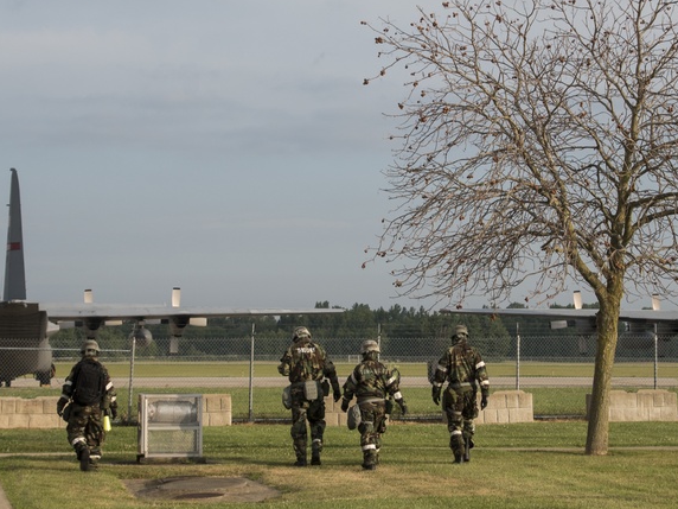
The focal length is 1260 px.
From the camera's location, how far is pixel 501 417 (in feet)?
84.8

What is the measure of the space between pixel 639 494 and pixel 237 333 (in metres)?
56.1

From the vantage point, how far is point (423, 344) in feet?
128

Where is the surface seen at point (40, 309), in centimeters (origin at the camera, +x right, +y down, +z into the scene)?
(-1012, 184, 4313)

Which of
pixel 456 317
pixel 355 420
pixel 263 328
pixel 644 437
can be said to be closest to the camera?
pixel 355 420

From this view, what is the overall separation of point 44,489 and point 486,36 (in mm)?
8878

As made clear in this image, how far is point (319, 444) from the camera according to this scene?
17.3 m

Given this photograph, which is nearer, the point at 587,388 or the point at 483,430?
the point at 483,430

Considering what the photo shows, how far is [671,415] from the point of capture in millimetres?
26965

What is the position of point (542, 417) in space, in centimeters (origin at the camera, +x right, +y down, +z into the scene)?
(451, 360, 2789)

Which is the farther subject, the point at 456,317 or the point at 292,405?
the point at 456,317

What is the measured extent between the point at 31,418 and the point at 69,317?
1936 cm

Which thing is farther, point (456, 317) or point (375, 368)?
point (456, 317)

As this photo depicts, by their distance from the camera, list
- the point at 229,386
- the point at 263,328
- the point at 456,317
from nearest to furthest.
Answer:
the point at 229,386 → the point at 456,317 → the point at 263,328

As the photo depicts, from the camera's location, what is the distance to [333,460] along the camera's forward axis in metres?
18.0

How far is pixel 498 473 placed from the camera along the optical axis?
16.0 metres

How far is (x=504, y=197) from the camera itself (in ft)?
57.9

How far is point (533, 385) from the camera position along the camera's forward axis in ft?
158

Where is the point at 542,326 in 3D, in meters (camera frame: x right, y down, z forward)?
(11.81, 4.20, 72.87)

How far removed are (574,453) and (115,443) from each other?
290 inches

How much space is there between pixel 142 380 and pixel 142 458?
29.3 meters

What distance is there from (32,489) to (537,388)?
101 feet

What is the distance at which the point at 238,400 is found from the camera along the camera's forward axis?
33531 mm
